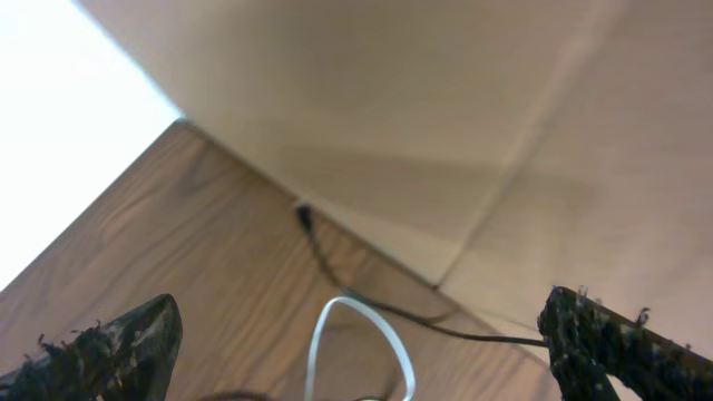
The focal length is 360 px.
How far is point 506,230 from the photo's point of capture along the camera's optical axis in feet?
0.66

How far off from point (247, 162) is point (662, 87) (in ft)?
1.39

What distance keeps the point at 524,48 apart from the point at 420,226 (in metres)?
0.18

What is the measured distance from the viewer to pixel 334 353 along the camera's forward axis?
0.36 metres

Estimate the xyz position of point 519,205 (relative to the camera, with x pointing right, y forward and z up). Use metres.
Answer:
(0.081, 0.174, -0.003)

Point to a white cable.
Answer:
(316, 340)

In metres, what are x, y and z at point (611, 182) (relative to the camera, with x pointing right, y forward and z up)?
(0.093, 0.130, 0.006)

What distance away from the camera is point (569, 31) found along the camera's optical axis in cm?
9.6

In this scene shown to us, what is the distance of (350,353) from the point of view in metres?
0.36

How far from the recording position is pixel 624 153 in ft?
0.39

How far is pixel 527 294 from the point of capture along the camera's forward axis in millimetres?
249

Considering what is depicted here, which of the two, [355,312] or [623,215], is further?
[355,312]

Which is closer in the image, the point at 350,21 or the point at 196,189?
the point at 350,21

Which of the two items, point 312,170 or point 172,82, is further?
point 172,82

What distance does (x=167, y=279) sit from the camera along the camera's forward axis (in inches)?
16.37

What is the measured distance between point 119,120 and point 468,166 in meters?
0.44

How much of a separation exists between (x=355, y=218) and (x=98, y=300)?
31.7 cm

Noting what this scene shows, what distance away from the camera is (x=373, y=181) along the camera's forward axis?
0.26 m
